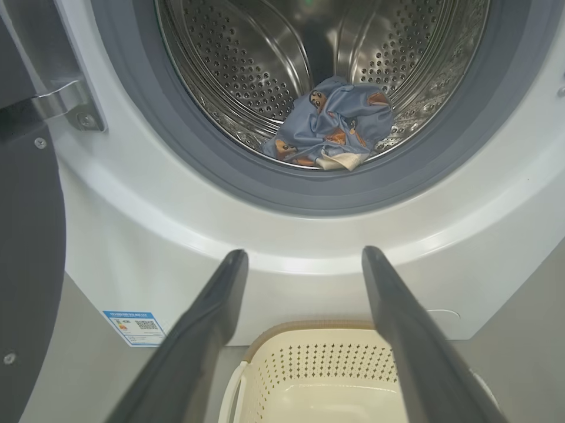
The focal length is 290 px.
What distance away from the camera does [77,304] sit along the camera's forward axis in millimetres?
564

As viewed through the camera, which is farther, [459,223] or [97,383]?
[97,383]

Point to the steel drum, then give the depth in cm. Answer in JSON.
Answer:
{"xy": [243, 59], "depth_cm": 46.1}

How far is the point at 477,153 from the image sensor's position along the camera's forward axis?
25.0 cm

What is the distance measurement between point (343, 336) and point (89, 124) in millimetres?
377

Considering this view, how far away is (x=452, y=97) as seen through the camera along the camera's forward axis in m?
0.263

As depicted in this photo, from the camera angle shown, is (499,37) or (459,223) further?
(459,223)

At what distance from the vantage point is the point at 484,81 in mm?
222

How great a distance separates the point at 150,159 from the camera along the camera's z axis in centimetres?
26.5

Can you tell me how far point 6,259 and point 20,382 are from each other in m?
0.095

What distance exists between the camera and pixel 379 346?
40.2 cm

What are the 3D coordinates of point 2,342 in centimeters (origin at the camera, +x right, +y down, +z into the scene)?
(-18.2, 8.6, 19.6)

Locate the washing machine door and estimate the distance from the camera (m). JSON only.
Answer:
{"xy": [1, 223], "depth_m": 0.184}

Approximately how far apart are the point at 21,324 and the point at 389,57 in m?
0.594

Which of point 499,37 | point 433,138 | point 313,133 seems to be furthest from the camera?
point 313,133

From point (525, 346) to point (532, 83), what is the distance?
0.491m

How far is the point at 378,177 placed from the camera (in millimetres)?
292

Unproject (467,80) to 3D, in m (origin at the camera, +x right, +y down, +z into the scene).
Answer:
(0.170, -0.122, 0.242)

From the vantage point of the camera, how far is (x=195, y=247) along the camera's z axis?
319mm
